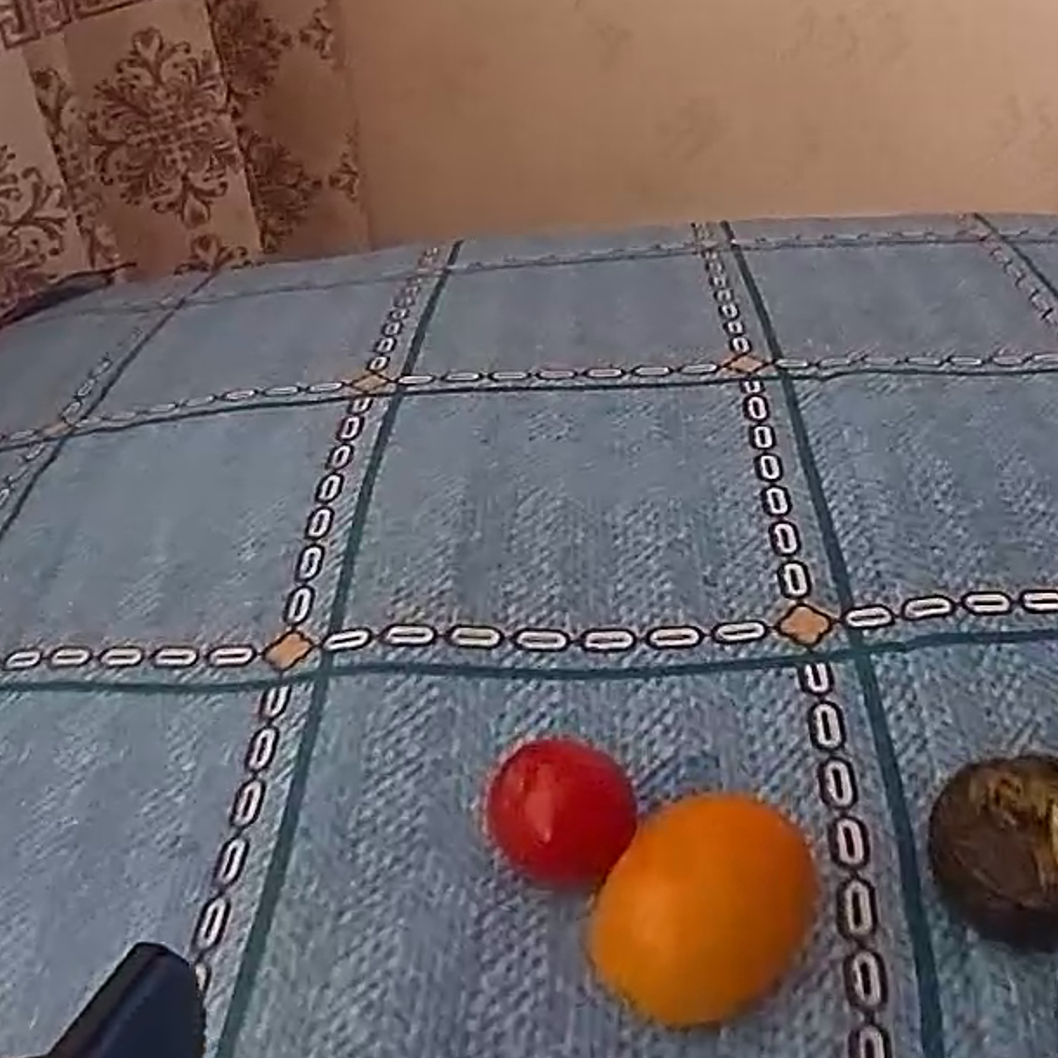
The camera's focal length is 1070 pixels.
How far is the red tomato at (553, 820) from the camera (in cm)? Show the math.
Real size ≈ 2.8 cm
Opposite edges: (522, 878), (594, 748)
Size in pixels = √((594 - 522)² + (878 - 748)²) = 149 px
Distance = focal length · real size / size in pixels = 1070 · 2.8 / 149 = 20.1 cm
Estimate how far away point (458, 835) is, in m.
0.212
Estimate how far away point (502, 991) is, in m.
0.185
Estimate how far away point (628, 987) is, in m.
0.171
